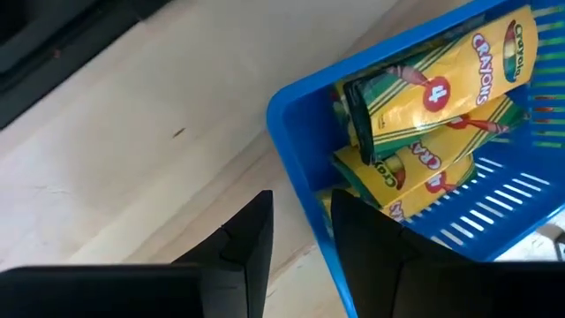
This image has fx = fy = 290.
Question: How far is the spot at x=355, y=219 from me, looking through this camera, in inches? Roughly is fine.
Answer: Around 3 inches

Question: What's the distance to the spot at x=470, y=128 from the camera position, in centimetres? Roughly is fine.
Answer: Around 14 centimetres

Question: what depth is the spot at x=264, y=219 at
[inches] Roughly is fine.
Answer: Around 3 inches

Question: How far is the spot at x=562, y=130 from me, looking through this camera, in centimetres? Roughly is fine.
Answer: Around 15 centimetres

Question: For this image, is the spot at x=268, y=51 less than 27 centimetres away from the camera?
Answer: Yes

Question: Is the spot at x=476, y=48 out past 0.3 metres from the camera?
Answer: No

